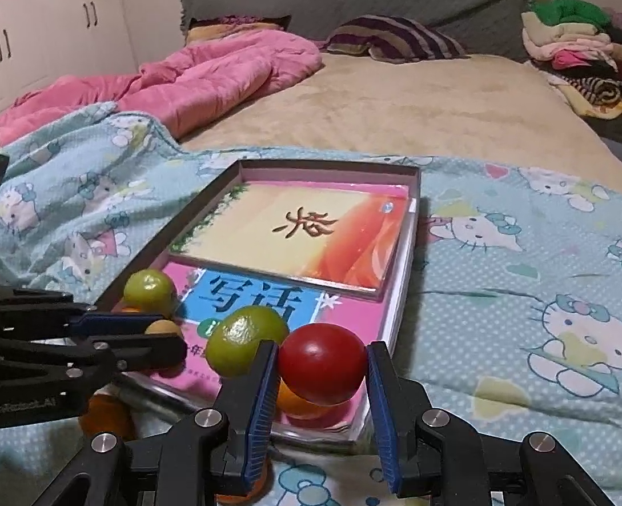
Which is at less depth: the glossy red round fruit or the spot at pixel (309, 407)?
=> the glossy red round fruit
How far back from the lens is the spot at pixel (536, 79)?
=> 37.7in
20in: is the spot at pixel (459, 265) farther than that from the camera? True or false?
=> false
